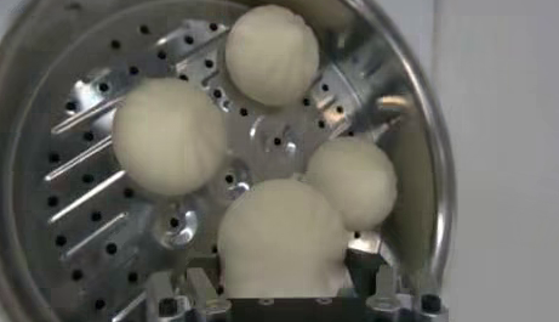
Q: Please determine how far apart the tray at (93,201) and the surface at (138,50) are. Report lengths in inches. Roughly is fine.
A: Around 4 in
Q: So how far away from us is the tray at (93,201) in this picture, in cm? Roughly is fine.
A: Around 26 cm
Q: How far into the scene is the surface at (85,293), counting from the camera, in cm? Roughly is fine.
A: Around 24 cm
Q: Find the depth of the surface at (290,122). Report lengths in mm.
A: Around 330 mm
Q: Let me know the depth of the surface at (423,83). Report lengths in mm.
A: Around 309 mm
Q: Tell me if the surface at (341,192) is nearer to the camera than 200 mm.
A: No
